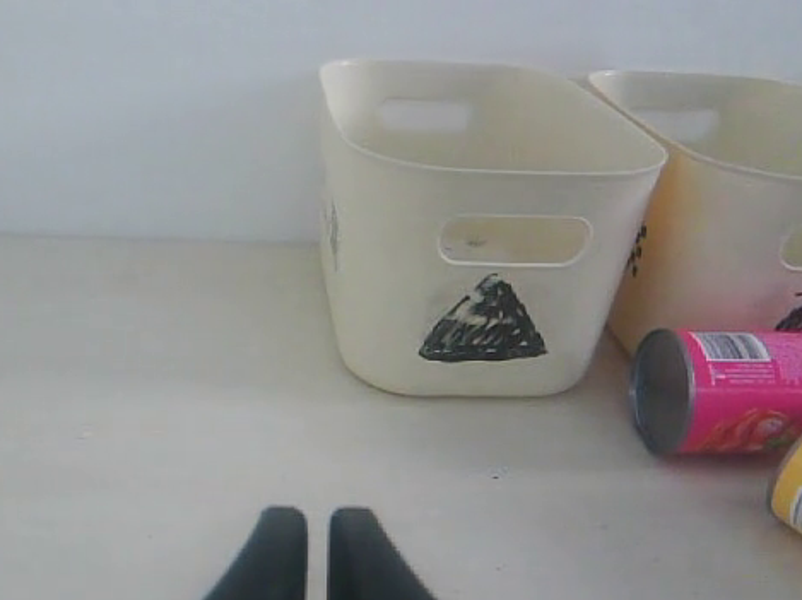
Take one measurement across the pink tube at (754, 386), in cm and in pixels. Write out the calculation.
Real size ≈ 6.2 cm
Edge pixels: (754, 334), (754, 452)
Size in pixels = 452 - 334 = 118 px
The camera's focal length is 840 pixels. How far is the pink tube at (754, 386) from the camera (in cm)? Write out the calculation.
Distance = focal length × real size / size in pixels = 840 × 6.2 / 118 = 44.1 cm
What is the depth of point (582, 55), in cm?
62.4
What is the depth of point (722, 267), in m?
0.474
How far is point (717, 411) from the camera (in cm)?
42.6
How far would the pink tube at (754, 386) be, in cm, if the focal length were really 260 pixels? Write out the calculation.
Distance = focal length × real size / size in pixels = 260 × 6.2 / 118 = 13.7 cm
